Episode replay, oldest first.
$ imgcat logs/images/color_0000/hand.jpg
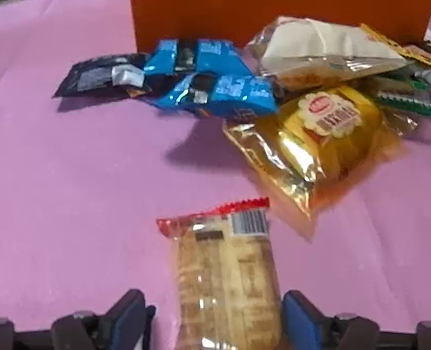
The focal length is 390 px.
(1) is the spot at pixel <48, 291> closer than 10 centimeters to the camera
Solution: No
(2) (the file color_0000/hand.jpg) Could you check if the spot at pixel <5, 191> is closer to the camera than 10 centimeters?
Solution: No
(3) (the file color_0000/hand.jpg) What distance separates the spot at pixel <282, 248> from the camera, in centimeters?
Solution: 19.7 centimeters
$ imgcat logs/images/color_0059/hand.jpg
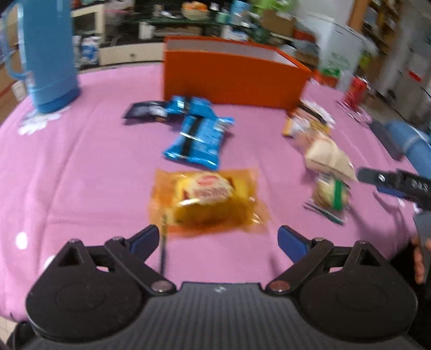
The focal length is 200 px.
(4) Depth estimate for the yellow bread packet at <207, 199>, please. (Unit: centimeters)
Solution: 18.0 centimeters
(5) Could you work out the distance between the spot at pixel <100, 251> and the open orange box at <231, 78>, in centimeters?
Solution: 33.4 centimeters
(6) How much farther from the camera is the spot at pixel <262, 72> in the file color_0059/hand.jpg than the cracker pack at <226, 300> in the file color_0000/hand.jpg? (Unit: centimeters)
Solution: 18.0 centimeters
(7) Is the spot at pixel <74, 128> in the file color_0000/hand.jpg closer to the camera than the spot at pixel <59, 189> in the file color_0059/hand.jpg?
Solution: No
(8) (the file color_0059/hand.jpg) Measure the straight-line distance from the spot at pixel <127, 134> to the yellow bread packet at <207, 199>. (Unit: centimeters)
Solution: 17.9 centimeters
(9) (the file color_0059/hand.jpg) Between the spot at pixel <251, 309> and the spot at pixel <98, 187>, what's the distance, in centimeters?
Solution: 22.1 centimeters
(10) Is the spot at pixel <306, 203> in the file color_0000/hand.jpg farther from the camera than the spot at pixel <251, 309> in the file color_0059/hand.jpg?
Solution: Yes
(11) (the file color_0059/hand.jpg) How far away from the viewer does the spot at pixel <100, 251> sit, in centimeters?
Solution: 8.0 centimeters
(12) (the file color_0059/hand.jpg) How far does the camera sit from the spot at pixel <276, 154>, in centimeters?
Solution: 29.3 centimeters
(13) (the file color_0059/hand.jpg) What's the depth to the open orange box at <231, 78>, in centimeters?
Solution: 32.6 centimeters
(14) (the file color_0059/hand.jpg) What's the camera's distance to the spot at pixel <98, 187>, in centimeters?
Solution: 20.4 centimeters
